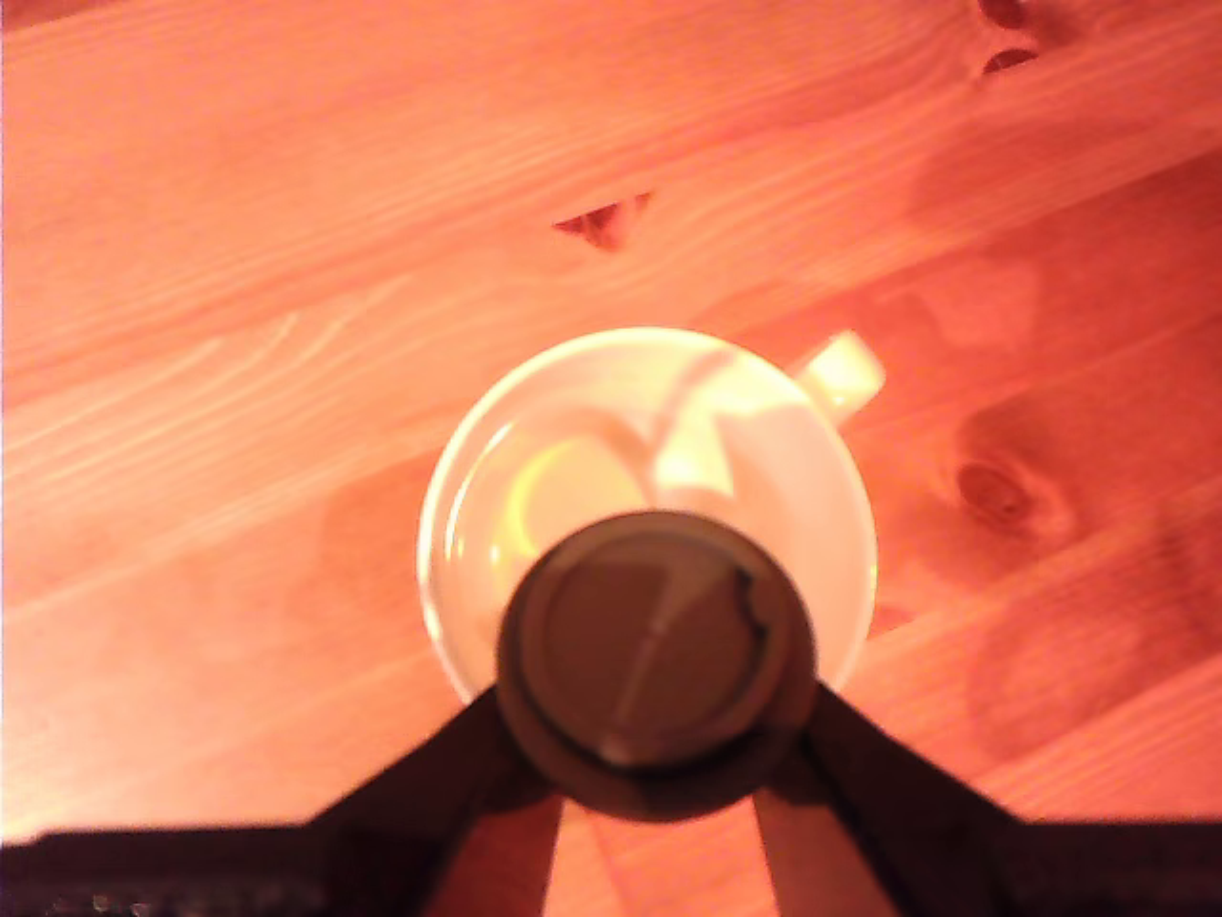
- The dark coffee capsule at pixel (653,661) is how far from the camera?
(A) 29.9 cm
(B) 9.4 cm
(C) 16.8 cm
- B
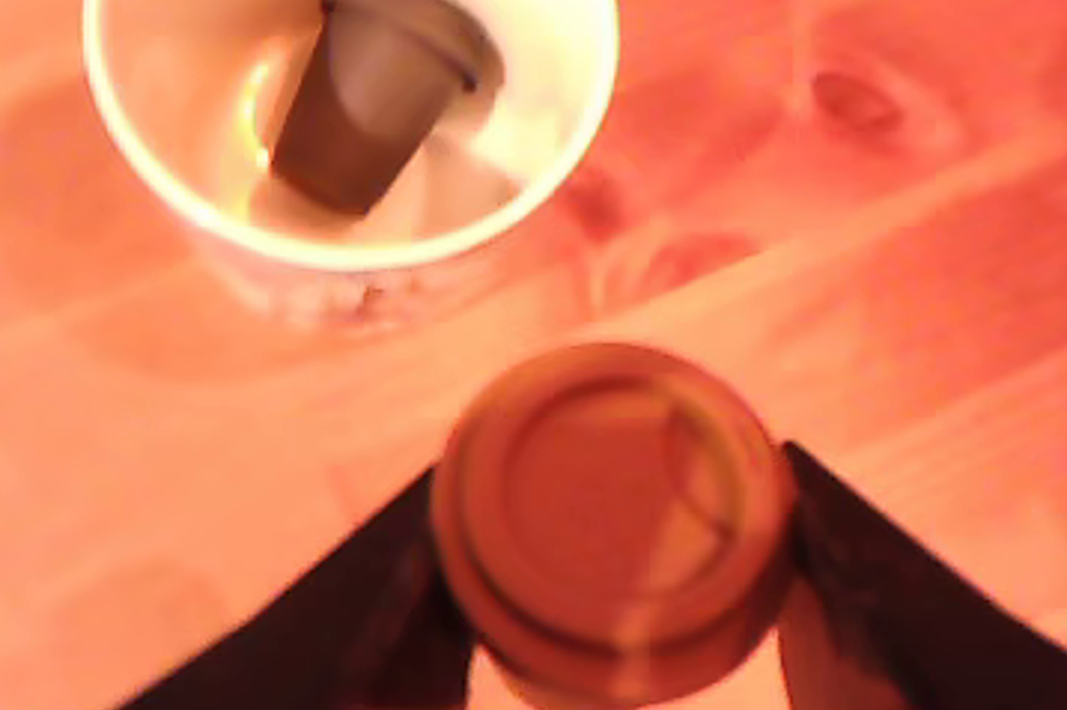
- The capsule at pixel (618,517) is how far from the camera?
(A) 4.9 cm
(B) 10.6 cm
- B
